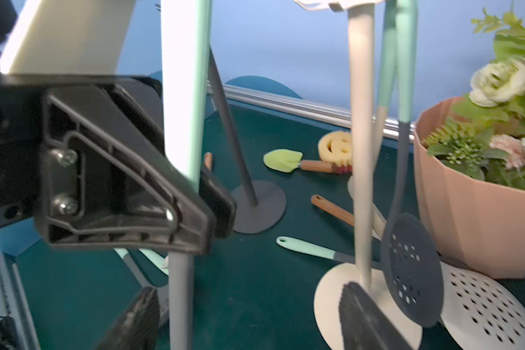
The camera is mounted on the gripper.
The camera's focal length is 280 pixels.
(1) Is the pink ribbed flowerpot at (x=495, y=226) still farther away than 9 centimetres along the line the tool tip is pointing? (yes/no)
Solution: yes
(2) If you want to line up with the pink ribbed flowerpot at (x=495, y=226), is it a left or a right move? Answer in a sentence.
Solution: Relative to the gripper, the pink ribbed flowerpot at (x=495, y=226) is on the right.
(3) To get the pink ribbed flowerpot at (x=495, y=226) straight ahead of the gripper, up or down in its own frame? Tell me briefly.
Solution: The gripper should go down.
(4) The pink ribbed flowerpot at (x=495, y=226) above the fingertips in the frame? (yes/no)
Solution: Yes.
